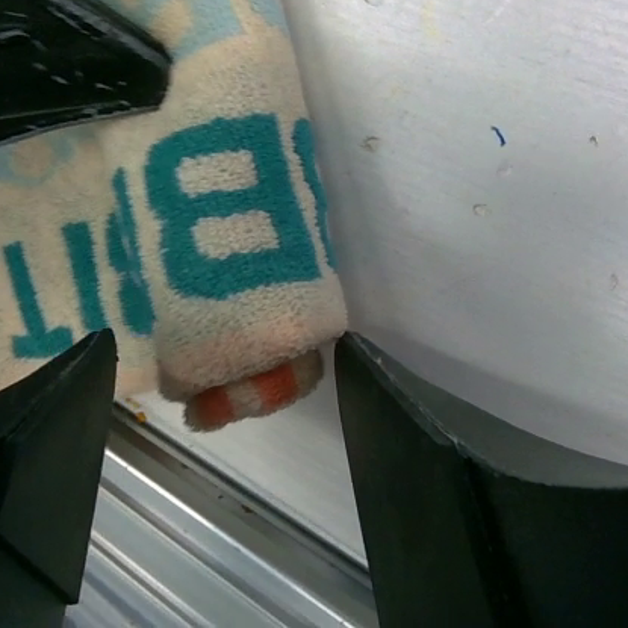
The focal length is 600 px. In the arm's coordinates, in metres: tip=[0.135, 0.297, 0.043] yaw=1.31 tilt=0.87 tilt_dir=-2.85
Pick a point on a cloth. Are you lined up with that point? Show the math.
Cloth: at (168, 226)
Going straight down, the gripper lands at: (224, 345)
Error right in the picture ≈ -0.008 m
Error up in the picture ≈ 0.031 m
Picture right, in the arm's axes = (cos(yaw), sin(yaw)) = (cos(1.31), sin(1.31)) = (0.258, 0.966)
Picture up, in the arm's axes = (-sin(yaw), cos(yaw)) = (-0.966, 0.258)
Move = error right * picture right + error up * picture up = -0.008 * (0.258, 0.966) + 0.031 * (-0.966, 0.258) = (-0.032, 0.000) m
Target = tip + move = (0.135, 0.297) + (-0.032, 0.000) = (0.103, 0.297) m
Distance to move = sqrt((-0.032)^2 + 0.000^2) = 0.032 m
Lined up (within 0.02 m)? 0.032 >= 0.02, so no
